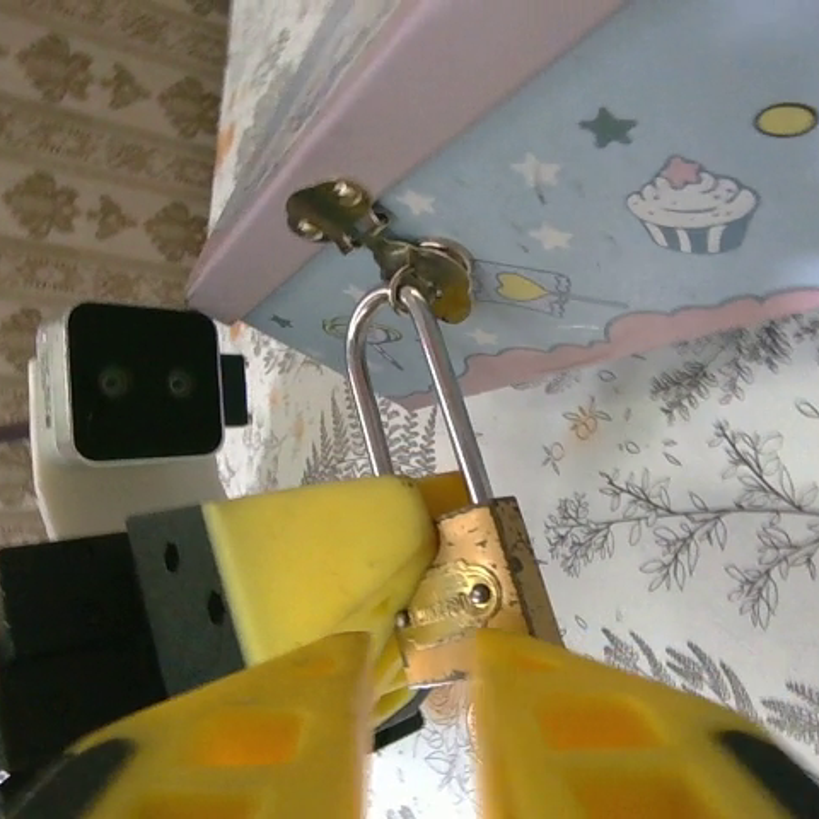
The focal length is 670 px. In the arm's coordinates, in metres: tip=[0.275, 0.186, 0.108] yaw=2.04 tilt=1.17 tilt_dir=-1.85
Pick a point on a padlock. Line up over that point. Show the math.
Padlock: at (475, 572)
Spot straight below the gripper: (816, 624)
Offset right in the image ≈ -0.003 m
Offset up in the image ≈ 0.013 m
Image right, in the arm's axes = (cos(yaw), sin(yaw)) = (cos(2.04), sin(2.04)) = (-0.452, 0.892)
Image up, in the arm's axes = (-sin(yaw), cos(yaw)) = (-0.892, -0.452)
Move = offset right · image right + offset up · image up = -0.003 · (-0.452, 0.892) + 0.013 · (-0.892, -0.452) = (-0.010, -0.009) m
New position = tip + move = (0.275, 0.186) + (-0.010, -0.009) = (0.265, 0.177) m
Distance to move = √((-0.010)² + (-0.009)²) = 0.013 m
Lined up before moving (within 0.02 m)? 0.013 < 0.02, so yes
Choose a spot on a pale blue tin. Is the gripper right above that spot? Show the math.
Pale blue tin: at (749, 256)
Spot straight below the gripper: (816, 624)
Offset right in the image ≈ 0.029 m, ignoring height (the point only appears left of the landing spot because of the viewpoint)
Offset up in the image ≈ 0.061 m
Image right, in the arm's axes = (cos(yaw), sin(yaw)) = (cos(2.04), sin(2.04)) = (-0.452, 0.892)
Image up, in the arm's axes = (-sin(yaw), cos(yaw)) = (-0.892, -0.452)
Move = offset right · image right + offset up · image up = 0.029 · (-0.452, 0.892) + 0.061 · (-0.892, -0.452) = (-0.068, -0.002) m
New position = tip + move = (0.275, 0.186) + (-0.068, -0.002) = (0.207, 0.184) m
Distance to move = √((-0.068)² + (-0.002)²) = 0.068 m
Lined up (within 0.02 m)? 0.068 ≥ 0.02, so no
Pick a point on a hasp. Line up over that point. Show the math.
Hasp: at (410, 272)
Spot straight below the gripper: (816, 624)
Offset right in the image ≈ -0.011 m
Offset up in the image ≈ 0.066 m
Image right, in the arm's axes = (cos(yaw), sin(yaw)) = (cos(2.04), sin(2.04)) = (-0.452, 0.892)
Image up, in the arm's axes = (-sin(yaw), cos(yaw)) = (-0.892, -0.452)
Move = offset right · image right + offset up · image up = -0.011 · (-0.452, 0.892) + 0.066 · (-0.892, -0.452) = (-0.054, -0.040) m
New position = tip + move = (0.275, 0.186) + (-0.054, -0.040) = (0.221, 0.146) m
Distance to move = √((-0.054)² + (-0.040)²) = 0.067 m
Lined up before moving (within 0.02 m)? 0.067 ≥ 0.02, so no
